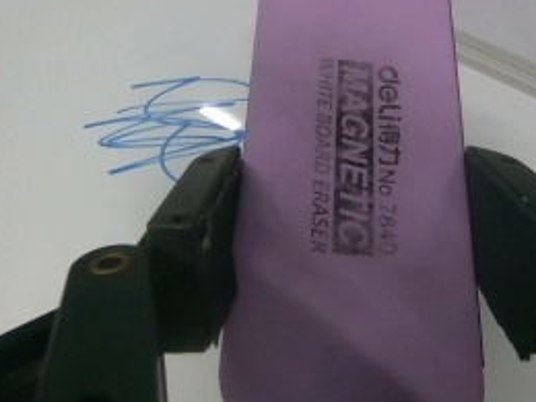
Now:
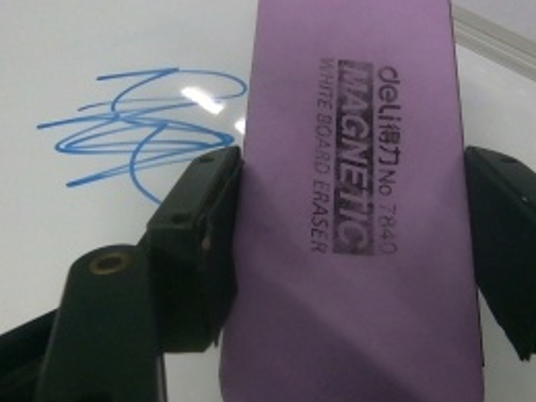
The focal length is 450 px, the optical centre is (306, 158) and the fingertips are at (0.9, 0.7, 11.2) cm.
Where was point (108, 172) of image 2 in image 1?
[143, 161]
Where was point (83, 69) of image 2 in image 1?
[119, 78]
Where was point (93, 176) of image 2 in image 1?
[132, 165]
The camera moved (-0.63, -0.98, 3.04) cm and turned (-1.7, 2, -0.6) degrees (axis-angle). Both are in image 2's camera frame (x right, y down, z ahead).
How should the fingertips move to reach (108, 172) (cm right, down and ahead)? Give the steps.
In image 1: (143, 161)
Lens distortion: small
With the camera's turn undone = (143, 161) rotated by (1.7, -2, 0.6) degrees = (125, 146)
Shift in y = 146 - 172 = -26 px
Pixels from centre = 146 - 158 = -12 px
Depth = (focal length * move down - pixels from centre * move ahead) / shift = (450 * (-0.98) - (-12) * 3.04) / (-26) = (-441 - (-36.48)) / (-26) = -404.52 / (-26) = 15.6 cm
Right of the camera = (x - centre x) * depth / focal length = (108 - 306) * 15.6 / 450 = -6.9 cm
Down from the camera = (y - centre y) * depth / focal length = (172 - 158) * 15.6 / 450 = 0.5 cm
From the fingertips = (right, down, depth) - fingertips = (-6.9, 0.5, 15.6) - (0.9, 0.7, 11.2) = (-7.8, -0.2, 4.4) cm
Between the fingers? no
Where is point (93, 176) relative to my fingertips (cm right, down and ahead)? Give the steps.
In image 1: (132, 165)
Lens distortion: small
With the camera's turn undone = (132, 165) rotated by (1.7, -2, 0.6) degrees = (114, 150)
Shift in y = 150 - 176 = -26 px
Pixels from centre = 150 - 158 = -8 px
Depth = (focal length * move down - pixels from centre * move ahead) / shift = (450 * (-0.98) - (-8) * 3.04) / (-26) = (-441 - (-24.32)) / (-26) = -416.68 / (-26) = 16.0 cm
Right of the camera = (x - centre x) * depth / focal length = (93 - 306) * 16.0 / 450 = -7.6 cm
Down from the camera = (y - centre y) * depth / focal length = (176 - 158) * 16.0 / 450 = 0.6 cm
From the fingertips = (right, down, depth) - fingertips = (-7.6, 0.6, 16.0) - (0.9, 0.7, 11.2) = (-8.5, -0.1, 4.8) cm
Between the fingers? no
